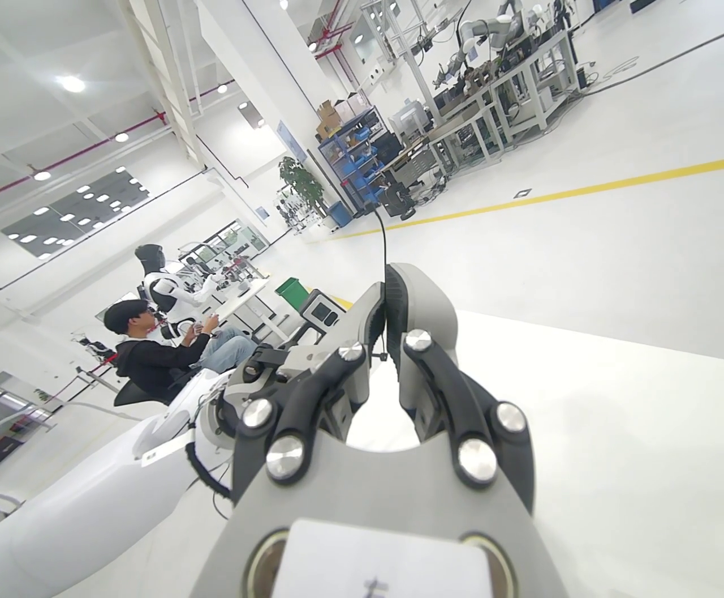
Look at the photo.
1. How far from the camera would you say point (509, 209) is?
2.16 meters
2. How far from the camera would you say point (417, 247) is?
2.64 meters
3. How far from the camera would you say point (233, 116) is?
5.72 meters
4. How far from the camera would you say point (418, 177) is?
4.07 meters
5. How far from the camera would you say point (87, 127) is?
4.36 meters
